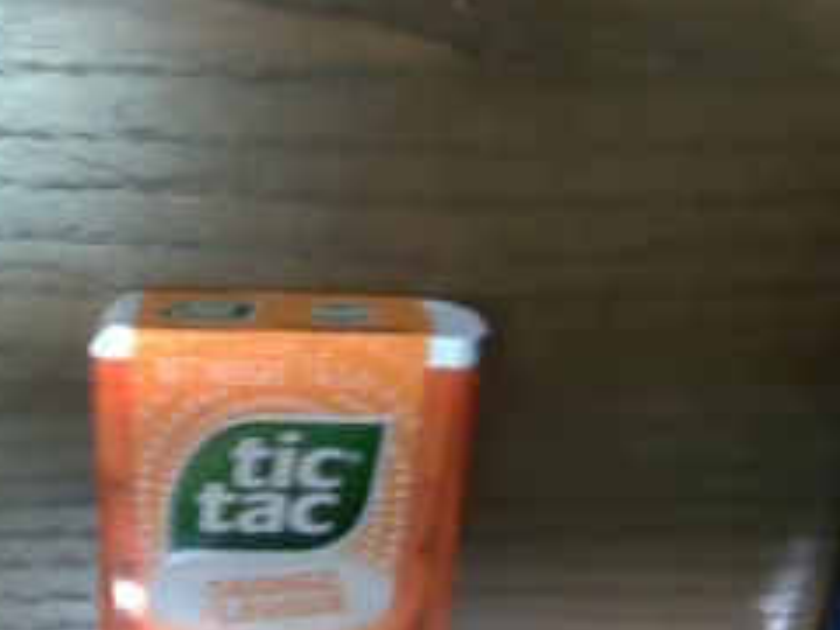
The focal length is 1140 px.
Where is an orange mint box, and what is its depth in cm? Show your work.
Pixel: (285, 400)
Edge pixels: (103, 575), (449, 575)
Span in the image = 449 − 103 = 346 px
Actual span ≈ 3.6 cm
Depth = focal length × actual span / span in the image = 1140 × 3.6 / 346 = 11.9 cm
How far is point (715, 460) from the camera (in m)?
0.14
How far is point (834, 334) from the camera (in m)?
0.13
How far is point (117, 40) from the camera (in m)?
0.12
